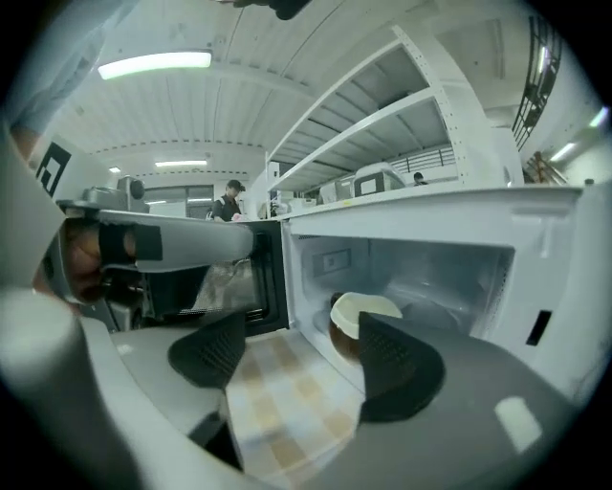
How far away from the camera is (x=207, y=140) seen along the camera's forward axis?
2354mm

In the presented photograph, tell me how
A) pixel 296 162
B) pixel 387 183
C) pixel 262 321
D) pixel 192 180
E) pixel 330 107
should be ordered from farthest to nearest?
1. pixel 192 180
2. pixel 296 162
3. pixel 330 107
4. pixel 387 183
5. pixel 262 321

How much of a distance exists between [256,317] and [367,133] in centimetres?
102.8

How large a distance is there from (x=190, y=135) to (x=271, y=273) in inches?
138.69

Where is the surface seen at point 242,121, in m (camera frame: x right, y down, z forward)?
(-1.115, -2.173, 2.037)

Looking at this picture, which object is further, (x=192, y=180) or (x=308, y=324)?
(x=192, y=180)

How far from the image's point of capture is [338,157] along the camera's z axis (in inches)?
41.53

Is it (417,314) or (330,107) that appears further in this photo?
(330,107)

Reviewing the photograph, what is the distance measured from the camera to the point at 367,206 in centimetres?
11.7

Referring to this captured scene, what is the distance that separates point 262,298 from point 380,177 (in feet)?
2.838

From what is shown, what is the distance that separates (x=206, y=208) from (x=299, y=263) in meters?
5.222

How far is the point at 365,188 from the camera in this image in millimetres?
850

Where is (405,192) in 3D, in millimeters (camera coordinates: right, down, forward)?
(71, -34, 86)

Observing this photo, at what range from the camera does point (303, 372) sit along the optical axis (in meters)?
0.183

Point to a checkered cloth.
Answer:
(287, 392)

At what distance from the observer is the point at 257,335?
274 millimetres

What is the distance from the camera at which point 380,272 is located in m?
0.384

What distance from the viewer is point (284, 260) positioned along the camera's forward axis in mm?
275
